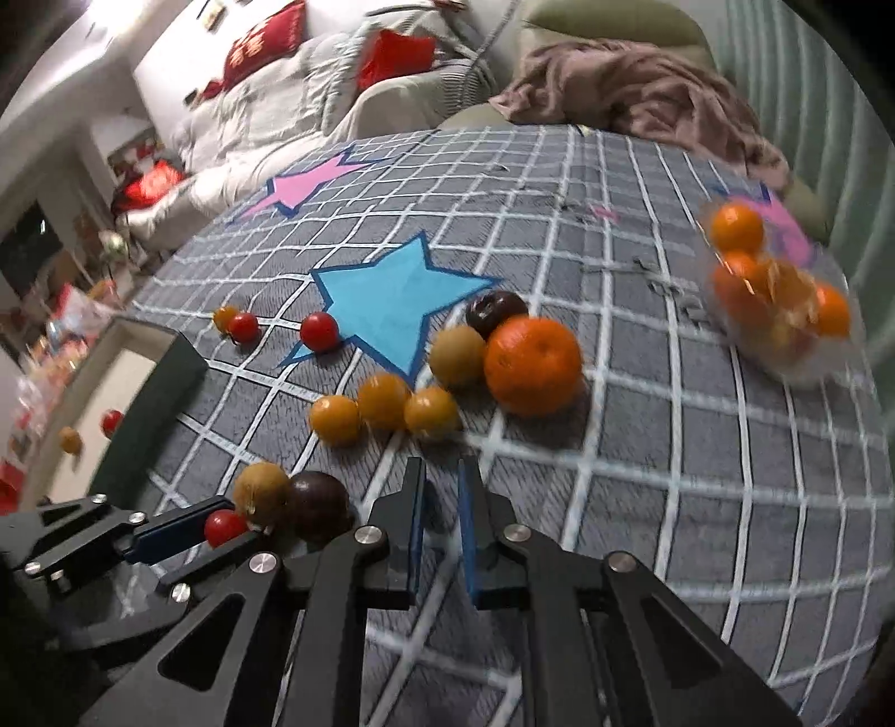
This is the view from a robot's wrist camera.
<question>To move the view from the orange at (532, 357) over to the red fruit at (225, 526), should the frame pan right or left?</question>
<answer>Left</answer>
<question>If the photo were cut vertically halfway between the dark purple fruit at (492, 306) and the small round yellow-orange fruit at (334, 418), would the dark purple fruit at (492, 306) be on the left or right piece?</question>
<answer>Right</answer>
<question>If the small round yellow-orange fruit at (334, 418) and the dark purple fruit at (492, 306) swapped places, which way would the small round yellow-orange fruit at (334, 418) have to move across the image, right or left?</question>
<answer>Right</answer>
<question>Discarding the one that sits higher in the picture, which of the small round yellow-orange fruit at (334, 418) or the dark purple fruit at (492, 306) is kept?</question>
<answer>The small round yellow-orange fruit</answer>
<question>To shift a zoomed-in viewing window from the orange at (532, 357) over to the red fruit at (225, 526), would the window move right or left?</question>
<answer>Left</answer>
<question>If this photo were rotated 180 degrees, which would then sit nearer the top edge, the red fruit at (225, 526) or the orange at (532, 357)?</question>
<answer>The red fruit</answer>
